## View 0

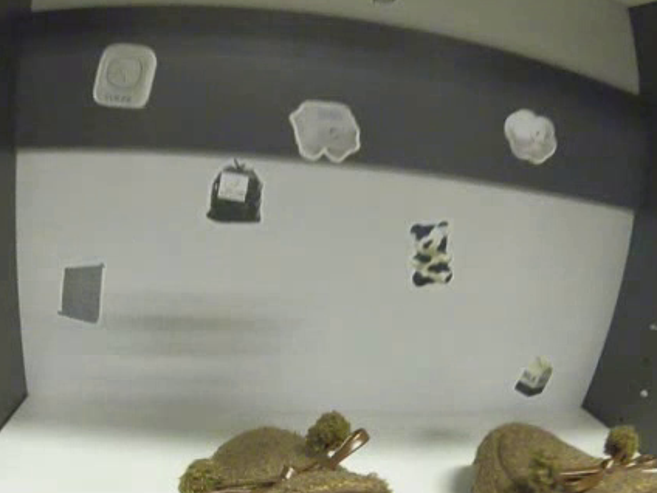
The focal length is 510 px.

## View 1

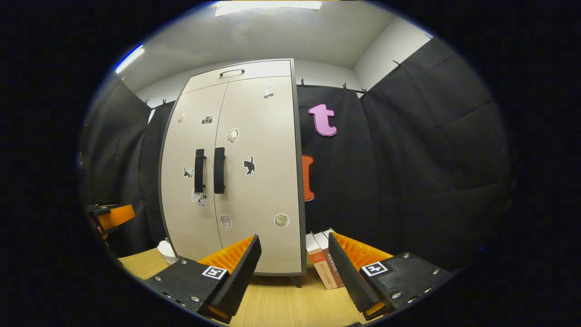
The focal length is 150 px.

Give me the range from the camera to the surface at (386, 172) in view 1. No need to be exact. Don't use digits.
eighty-one centimetres

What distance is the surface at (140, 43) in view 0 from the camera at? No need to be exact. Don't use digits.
twenty-eight centimetres

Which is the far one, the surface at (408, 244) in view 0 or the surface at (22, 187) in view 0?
the surface at (408, 244) in view 0

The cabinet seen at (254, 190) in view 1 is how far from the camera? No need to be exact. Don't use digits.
thirty-nine centimetres

